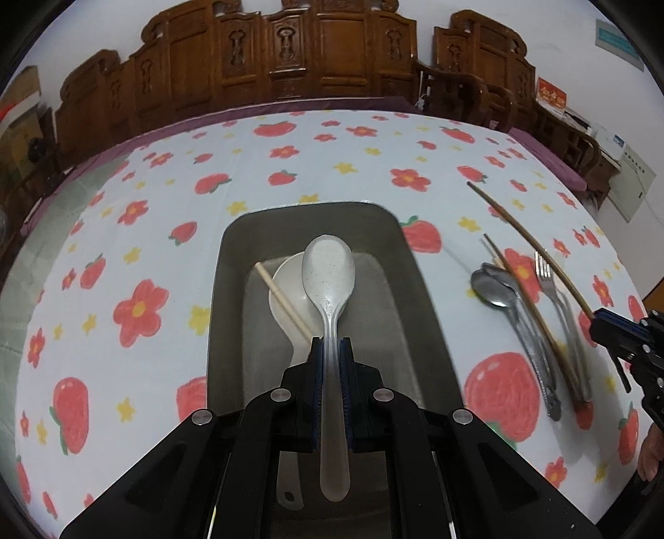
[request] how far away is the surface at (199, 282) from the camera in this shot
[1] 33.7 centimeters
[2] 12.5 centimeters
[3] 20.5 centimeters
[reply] [3]
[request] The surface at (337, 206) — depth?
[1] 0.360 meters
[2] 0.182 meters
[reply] [2]
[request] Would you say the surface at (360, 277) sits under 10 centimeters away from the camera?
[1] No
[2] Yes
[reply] [1]
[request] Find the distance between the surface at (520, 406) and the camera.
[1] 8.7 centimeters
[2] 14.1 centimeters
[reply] [2]
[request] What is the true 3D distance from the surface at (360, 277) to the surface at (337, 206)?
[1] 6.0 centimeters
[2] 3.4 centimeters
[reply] [1]
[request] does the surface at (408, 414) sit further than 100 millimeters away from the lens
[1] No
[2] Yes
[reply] [1]
